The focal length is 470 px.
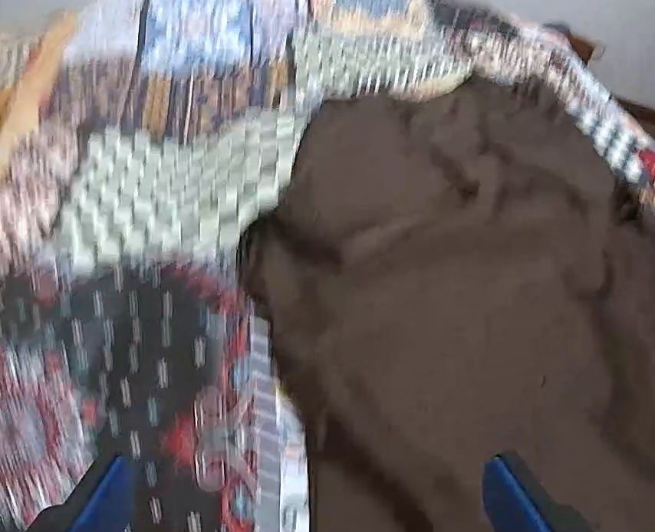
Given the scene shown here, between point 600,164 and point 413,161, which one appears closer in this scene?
point 413,161

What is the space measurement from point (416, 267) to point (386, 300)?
0.106 ft

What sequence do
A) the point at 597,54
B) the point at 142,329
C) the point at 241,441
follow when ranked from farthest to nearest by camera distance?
the point at 597,54, the point at 142,329, the point at 241,441

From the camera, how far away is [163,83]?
1.581 ft

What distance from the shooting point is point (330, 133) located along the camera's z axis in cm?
34.2

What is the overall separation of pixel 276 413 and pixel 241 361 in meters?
0.033

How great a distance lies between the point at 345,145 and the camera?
0.330 meters

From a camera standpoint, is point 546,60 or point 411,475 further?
point 546,60

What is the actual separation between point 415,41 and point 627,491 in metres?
0.568

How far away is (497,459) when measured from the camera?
98 mm

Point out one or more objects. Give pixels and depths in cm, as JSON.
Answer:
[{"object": "patchwork bedspread", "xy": [60, 387], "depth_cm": 21.8}, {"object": "dark brown garment", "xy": [498, 325], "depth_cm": 22.6}]

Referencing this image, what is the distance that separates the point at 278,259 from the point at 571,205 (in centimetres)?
20.8

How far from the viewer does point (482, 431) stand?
0.594 feet

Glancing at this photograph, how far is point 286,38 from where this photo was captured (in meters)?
0.511

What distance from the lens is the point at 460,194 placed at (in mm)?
296

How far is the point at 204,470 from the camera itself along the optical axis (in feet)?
0.651

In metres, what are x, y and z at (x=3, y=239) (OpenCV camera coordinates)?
(-0.252, -0.029, 0.308)

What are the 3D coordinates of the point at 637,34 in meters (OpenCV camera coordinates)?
(1.264, -0.998, 1.460)
